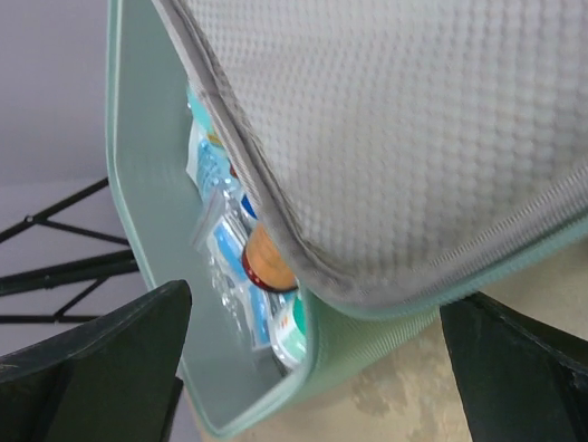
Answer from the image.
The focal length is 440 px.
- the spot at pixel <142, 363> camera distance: 11.2 cm
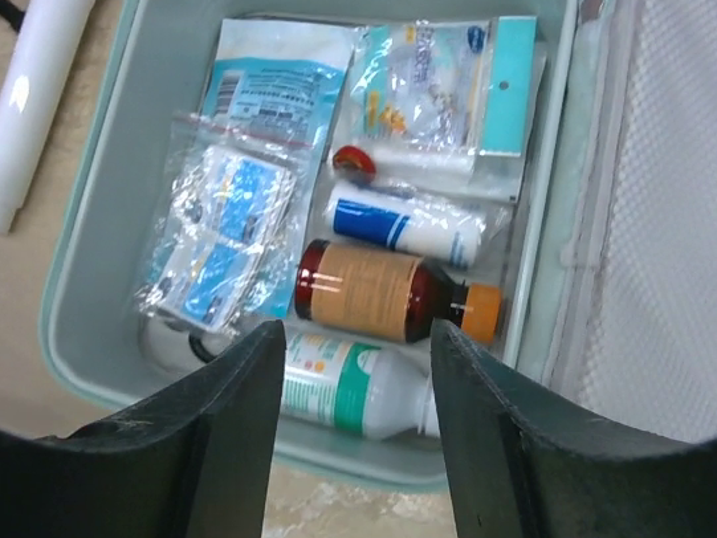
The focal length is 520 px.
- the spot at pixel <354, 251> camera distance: 26.4 cm
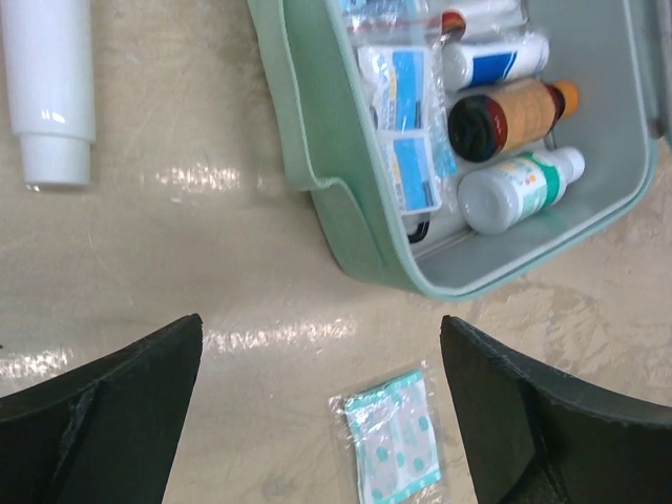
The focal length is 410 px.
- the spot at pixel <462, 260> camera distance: 25.3 cm
